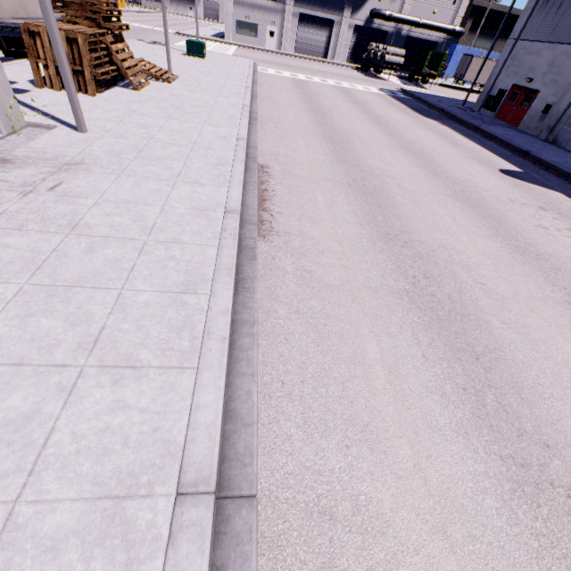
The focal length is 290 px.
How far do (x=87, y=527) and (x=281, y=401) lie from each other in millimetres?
2050

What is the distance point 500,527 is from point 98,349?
4790 millimetres

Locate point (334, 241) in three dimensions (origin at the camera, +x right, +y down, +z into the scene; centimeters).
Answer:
(110, -100, 647)

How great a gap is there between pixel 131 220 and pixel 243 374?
3774 millimetres

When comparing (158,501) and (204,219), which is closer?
(158,501)

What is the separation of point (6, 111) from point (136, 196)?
201 inches

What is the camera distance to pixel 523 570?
8.91 ft

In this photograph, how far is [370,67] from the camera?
3978cm

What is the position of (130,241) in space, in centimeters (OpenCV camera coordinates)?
(-269, -77, 496)

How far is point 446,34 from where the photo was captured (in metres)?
41.0

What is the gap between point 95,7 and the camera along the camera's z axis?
11.1m

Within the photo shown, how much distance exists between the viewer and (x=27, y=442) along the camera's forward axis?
2637 mm

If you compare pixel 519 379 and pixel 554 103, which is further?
pixel 554 103

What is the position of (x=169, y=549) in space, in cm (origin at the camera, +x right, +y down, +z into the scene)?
(-92, 208, 225)

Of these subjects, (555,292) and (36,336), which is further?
(555,292)

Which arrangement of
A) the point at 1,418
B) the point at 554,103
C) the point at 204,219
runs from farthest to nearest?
the point at 554,103
the point at 204,219
the point at 1,418

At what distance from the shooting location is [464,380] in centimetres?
421

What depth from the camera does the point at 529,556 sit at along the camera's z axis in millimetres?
2803

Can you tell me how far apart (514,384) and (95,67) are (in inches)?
656

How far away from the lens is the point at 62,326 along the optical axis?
3.56 metres

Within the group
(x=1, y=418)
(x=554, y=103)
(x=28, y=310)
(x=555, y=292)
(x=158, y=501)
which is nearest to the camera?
(x=158, y=501)

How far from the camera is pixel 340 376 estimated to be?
13.0ft

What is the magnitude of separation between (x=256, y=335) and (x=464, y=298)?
427 cm
